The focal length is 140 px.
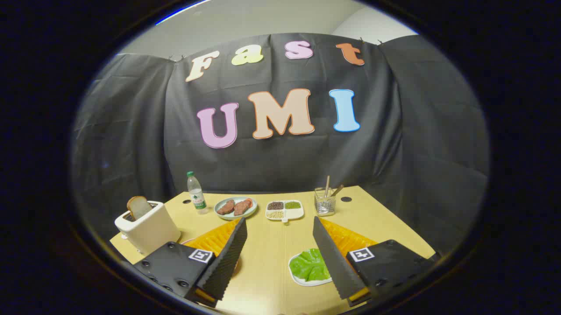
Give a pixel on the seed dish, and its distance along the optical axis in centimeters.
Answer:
[284,210], 59.6 centimeters

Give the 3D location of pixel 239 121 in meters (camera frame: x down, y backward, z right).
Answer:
(-0.297, -0.824, -0.277)

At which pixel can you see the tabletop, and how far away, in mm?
(267, 245), 395 mm

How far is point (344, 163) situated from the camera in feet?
2.75

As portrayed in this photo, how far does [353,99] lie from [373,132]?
27.7cm

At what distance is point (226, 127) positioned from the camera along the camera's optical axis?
835 millimetres

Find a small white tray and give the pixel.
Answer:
(305, 282)

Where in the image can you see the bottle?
[197, 192]

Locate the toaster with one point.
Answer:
(147, 227)

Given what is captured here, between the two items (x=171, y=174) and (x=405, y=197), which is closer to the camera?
(x=405, y=197)

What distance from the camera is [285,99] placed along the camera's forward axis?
78.7cm

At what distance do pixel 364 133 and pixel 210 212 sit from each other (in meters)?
1.02

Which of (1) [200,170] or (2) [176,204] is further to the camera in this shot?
(1) [200,170]

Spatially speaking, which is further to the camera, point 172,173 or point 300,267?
point 172,173

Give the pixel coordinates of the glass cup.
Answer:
(325, 202)

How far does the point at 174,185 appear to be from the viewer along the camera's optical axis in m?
0.89

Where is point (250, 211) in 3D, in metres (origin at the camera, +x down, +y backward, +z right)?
(0.239, -0.582, -0.145)

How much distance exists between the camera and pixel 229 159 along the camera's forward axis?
2.920ft

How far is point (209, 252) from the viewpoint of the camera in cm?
6.4

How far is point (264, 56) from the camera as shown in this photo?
71.7 cm

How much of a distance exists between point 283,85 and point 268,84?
0.313 ft

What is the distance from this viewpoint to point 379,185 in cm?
84.7

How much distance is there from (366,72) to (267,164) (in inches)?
41.67
